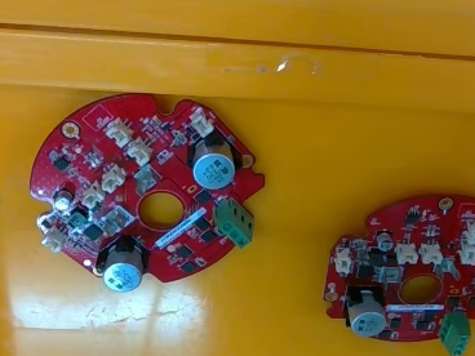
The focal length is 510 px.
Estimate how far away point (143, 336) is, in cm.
25.1
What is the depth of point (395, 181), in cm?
22.4
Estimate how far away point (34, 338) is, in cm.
24.9
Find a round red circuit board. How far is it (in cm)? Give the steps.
Location: (140, 147)
Opposite edges: (31, 175), (248, 197)
Apparent span = √((248 - 31)² + (197 - 175)²) = 218 px
Real span ≈ 8.8 cm
Depth = focal length × real span / apparent span = 510 × 8.8 / 218 = 20.6 cm
